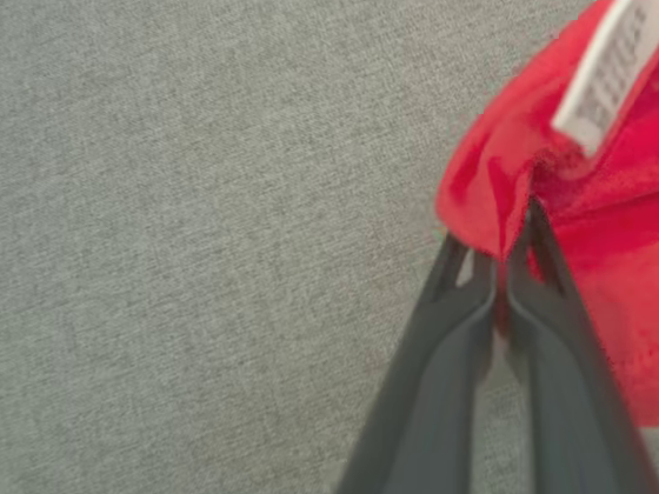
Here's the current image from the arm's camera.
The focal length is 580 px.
Q: Of the surface at <77, 322> and the surface at <375, 212>, which one is farther from the camera?
A: The surface at <77, 322>.
Q: Work out how far the surface at <325, 0> is from the camera's viewpoint.
A: 19.1 cm.
Q: depth from camera for the surface at <271, 267>
A: 18.4 cm.
Q: Range to the surface at <252, 304>?
A: 18.5 cm.
